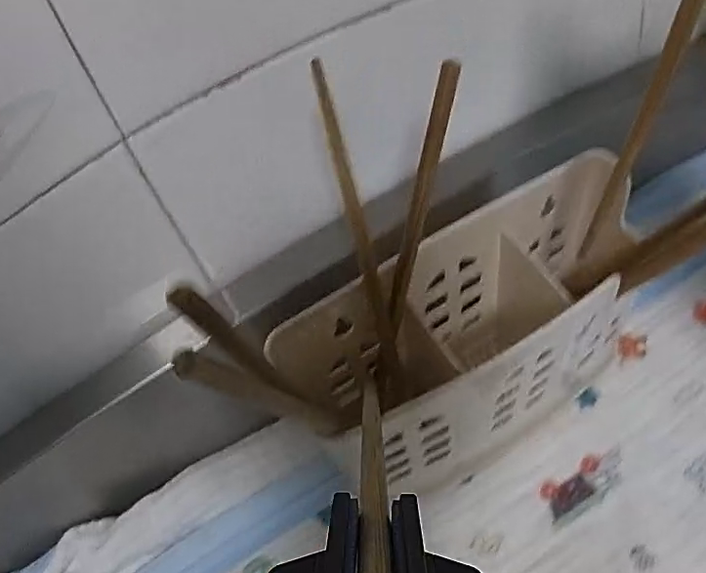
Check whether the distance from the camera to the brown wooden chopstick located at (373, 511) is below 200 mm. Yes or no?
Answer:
yes
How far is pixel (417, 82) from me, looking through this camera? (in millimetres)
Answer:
304 mm
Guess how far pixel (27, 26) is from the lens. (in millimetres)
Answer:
185 mm
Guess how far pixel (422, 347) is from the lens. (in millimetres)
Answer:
285 mm
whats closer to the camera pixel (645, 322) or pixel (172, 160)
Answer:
pixel (172, 160)
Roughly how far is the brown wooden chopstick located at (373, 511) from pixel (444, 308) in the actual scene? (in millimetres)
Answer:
213 mm
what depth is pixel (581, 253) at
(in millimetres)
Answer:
331 mm
